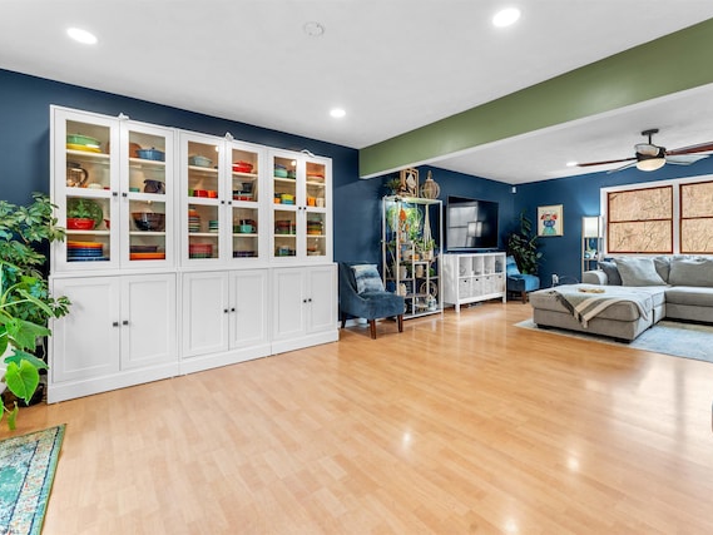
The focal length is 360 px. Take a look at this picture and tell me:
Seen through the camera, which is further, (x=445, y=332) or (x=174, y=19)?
(x=445, y=332)

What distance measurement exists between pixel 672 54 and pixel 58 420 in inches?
187

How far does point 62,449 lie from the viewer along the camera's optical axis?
6.82ft

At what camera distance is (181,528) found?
58.2 inches

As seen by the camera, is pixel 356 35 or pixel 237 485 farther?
pixel 356 35

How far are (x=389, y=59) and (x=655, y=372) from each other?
3453mm

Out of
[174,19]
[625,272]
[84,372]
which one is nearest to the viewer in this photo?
[174,19]

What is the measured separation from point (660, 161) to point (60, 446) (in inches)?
236

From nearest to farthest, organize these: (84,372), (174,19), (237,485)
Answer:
(237,485), (174,19), (84,372)

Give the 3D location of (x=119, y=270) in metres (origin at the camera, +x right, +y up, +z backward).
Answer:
(-1.95, -0.02, -2.99)

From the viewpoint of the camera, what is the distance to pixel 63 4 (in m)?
2.08

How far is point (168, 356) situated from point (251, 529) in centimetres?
214

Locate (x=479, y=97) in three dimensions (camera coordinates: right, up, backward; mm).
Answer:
(1135, 1570, -3247)

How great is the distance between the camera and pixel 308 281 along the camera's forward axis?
4.08 metres

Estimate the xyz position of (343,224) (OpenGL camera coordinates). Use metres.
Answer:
(-0.17, 0.59, -4.93)

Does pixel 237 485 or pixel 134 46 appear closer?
pixel 237 485

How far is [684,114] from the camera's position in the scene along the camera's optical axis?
3.68m

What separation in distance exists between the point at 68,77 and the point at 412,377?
377 centimetres

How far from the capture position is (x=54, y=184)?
275cm

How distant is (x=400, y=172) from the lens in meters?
5.37

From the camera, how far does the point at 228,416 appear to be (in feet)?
8.03

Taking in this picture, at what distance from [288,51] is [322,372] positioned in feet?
8.50

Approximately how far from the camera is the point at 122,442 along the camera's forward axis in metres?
2.14
